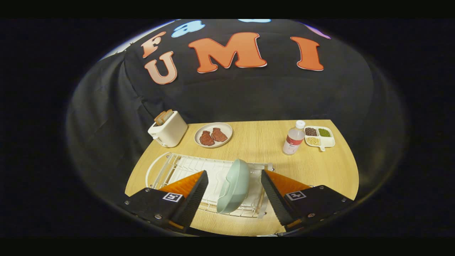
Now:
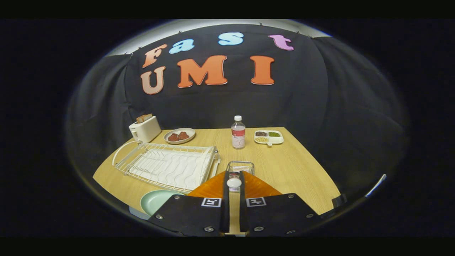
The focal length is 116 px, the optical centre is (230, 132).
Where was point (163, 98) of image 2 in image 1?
[182, 87]
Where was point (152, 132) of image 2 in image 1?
[178, 131]
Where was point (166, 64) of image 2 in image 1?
[172, 48]
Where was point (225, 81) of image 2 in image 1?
[264, 63]
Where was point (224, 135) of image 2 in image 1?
[269, 132]
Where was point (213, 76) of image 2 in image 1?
[246, 57]
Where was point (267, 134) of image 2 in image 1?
[317, 132]
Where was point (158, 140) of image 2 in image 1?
[188, 141]
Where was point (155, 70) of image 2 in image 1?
[161, 57]
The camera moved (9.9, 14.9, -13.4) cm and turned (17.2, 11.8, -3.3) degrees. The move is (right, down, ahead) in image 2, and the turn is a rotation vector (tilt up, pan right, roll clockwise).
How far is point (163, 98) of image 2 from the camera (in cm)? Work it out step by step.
In image 1: (182, 87)
Lens distortion: too large to triangulate
Depth ≈ 73.1 cm
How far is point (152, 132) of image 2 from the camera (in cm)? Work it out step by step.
In image 1: (178, 131)
Lens distortion: too large to triangulate
Depth ≈ 63.7 cm
